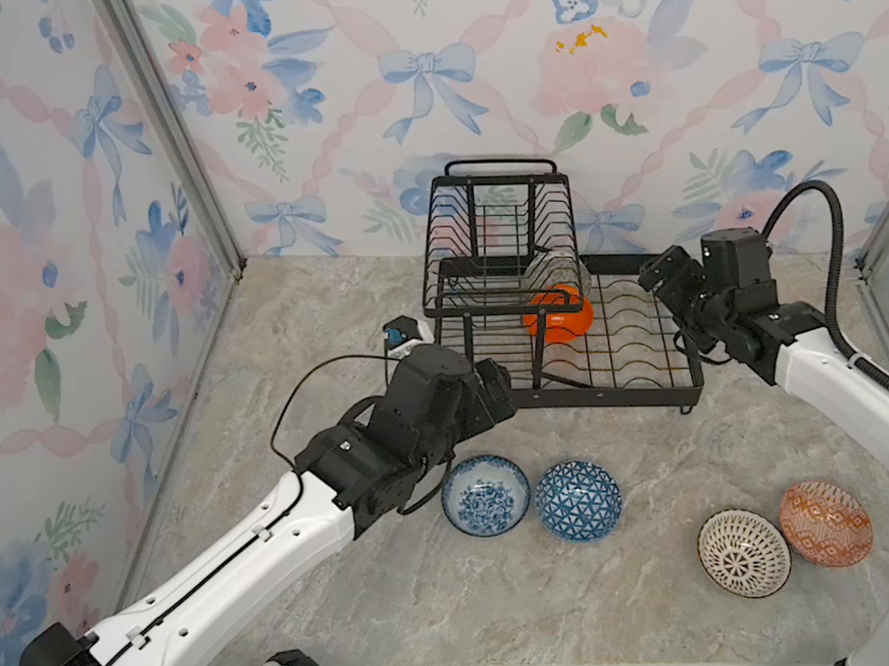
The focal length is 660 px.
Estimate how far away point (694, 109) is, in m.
1.027
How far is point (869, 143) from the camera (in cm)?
106.6
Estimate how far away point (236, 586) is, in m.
0.458
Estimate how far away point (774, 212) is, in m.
0.769
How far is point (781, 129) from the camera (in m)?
1.044
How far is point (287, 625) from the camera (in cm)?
83.3
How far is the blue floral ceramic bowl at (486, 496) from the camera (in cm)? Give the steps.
Edge pixels: (455, 527), (517, 466)
Actual size ~ 11.7 cm
Apparent size = sqrt((517 - 455)**2 + (527 - 466)**2) = 87 px
Distance = focal length * actual size / apparent size = 660 * 11.7 / 87 = 88.8 cm
